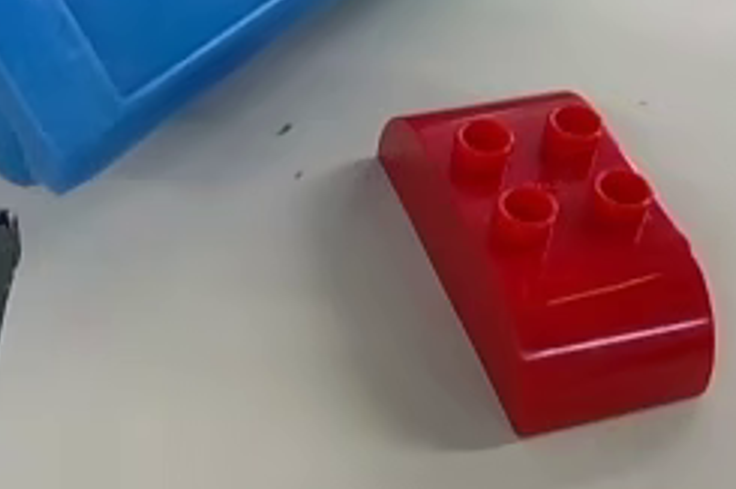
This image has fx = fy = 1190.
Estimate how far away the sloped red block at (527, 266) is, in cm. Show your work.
Physical size ≈ 3.5 cm
Edge pixels: (452, 303), (660, 201)
Size in pixels = √((660 − 452)² + (303 − 201)²) = 232 px
Depth = focal length × physical size / size in pixels = 1190 × 3.5 / 232 = 18.0 cm
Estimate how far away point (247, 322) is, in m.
0.183
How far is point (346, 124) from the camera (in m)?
0.218
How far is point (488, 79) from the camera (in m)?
0.229
